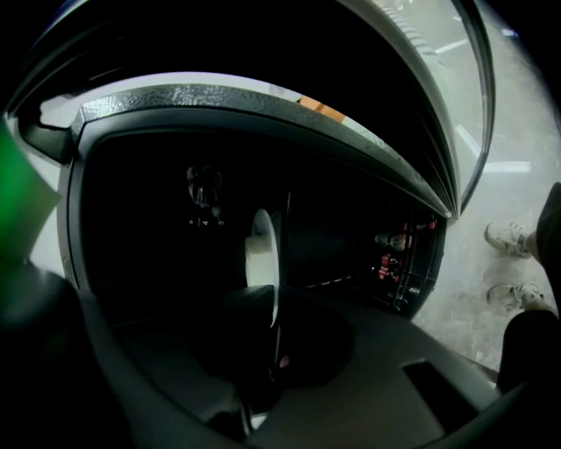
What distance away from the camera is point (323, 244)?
453 millimetres

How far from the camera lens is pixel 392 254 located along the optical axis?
44.1 centimetres

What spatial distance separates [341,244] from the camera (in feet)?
1.574

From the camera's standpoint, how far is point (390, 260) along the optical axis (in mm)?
444

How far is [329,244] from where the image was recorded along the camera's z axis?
18.18 inches

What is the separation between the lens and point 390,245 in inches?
15.96
